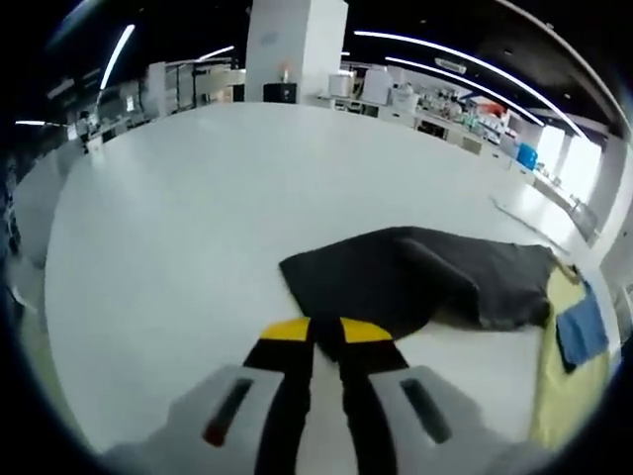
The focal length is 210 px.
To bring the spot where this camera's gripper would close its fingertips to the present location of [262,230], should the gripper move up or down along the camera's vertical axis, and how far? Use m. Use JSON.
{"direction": "up", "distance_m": 0.055}

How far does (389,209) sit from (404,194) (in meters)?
0.057

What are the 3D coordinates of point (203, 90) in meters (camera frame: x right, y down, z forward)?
(-3.029, -3.609, 3.681)

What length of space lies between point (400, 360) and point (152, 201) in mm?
317

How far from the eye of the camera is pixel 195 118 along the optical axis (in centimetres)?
74.0

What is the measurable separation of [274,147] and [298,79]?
85.67 inches

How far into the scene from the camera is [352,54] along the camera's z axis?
4708mm

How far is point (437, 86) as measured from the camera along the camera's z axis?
442.5 cm

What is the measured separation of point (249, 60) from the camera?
182.6 cm

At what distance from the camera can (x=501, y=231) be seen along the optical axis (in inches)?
9.73

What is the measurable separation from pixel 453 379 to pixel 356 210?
194 mm

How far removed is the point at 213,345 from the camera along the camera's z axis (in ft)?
0.345

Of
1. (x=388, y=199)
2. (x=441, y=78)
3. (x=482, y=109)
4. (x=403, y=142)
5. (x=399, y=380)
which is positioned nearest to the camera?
(x=399, y=380)

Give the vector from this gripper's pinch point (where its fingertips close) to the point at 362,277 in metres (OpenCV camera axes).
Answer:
(0.033, -0.016, 0.037)

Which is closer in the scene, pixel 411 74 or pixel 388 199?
pixel 388 199

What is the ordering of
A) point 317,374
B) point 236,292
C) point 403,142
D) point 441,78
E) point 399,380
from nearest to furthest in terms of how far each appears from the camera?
point 399,380
point 317,374
point 236,292
point 403,142
point 441,78

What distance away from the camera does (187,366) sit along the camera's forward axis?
9.0 cm

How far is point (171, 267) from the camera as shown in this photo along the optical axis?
0.144 meters

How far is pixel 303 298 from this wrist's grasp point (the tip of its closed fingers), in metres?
0.022

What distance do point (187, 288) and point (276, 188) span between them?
16.5cm

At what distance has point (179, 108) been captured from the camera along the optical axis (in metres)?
3.494

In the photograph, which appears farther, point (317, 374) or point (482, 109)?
point (482, 109)

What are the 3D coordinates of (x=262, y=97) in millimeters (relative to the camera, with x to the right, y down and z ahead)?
(-756, -1687, 2108)

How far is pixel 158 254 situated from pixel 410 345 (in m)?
0.224

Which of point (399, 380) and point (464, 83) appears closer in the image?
point (399, 380)

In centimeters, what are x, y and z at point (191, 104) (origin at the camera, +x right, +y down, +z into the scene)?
(-331.5, -324.9, 370.7)

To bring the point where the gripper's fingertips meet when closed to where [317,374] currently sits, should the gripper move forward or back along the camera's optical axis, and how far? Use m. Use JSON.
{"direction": "back", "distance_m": 0.022}
